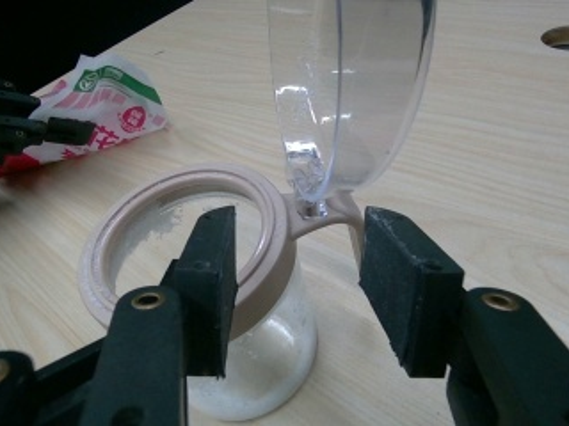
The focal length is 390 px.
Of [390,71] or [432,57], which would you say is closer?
[390,71]

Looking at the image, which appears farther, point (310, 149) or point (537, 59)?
point (537, 59)

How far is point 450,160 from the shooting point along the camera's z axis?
0.892 ft

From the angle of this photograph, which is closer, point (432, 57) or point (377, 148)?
point (377, 148)

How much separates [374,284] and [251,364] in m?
0.123

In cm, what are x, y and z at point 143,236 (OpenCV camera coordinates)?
(-6.0, 1.0, 16.0)

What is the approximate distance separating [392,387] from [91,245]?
14.4 cm

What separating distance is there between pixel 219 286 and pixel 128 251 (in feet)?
0.319

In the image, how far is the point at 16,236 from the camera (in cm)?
29.7

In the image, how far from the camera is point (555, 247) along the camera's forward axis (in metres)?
0.213

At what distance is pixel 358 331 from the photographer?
7.83 inches

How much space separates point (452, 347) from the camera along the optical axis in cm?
7.6

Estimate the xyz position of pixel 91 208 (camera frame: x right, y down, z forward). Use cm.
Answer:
(-15.7, -0.4, 30.6)

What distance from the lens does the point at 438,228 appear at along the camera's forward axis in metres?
0.235

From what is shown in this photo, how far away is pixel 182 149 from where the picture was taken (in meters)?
0.339

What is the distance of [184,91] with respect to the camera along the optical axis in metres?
0.415

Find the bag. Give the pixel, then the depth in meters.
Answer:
[111, 102], 0.326 meters

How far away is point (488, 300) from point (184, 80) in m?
0.428
